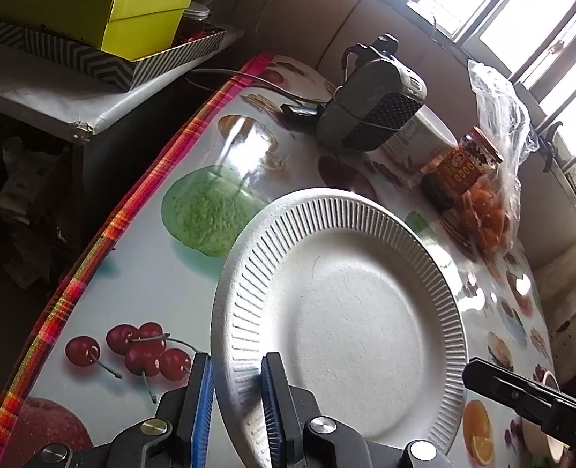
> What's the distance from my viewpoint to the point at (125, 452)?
0.056 m
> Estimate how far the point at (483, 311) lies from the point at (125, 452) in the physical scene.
0.452 m
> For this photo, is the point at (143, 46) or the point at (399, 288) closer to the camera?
the point at (399, 288)
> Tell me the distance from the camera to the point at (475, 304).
0.381 m
